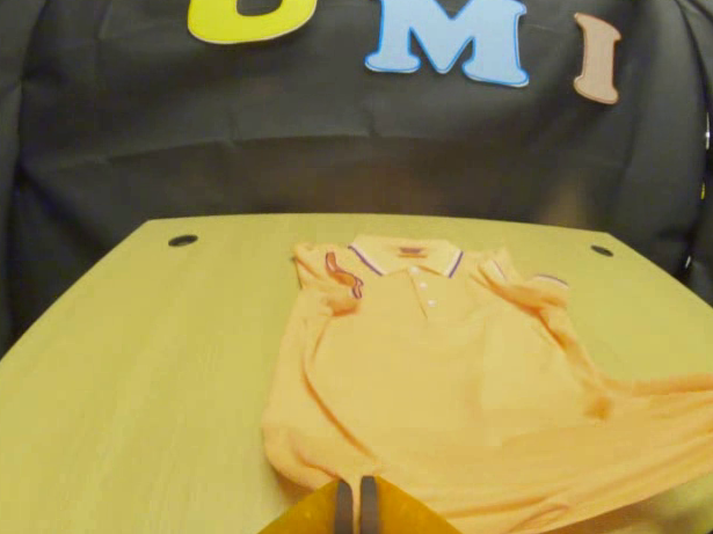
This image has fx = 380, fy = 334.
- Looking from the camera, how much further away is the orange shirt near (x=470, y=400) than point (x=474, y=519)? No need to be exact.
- 16 centimeters
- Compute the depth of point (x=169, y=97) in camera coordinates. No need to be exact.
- 72 centimeters
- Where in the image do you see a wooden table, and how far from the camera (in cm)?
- (x=110, y=400), 28 centimeters
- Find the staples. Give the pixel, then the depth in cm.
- I can't find the staples in this picture.
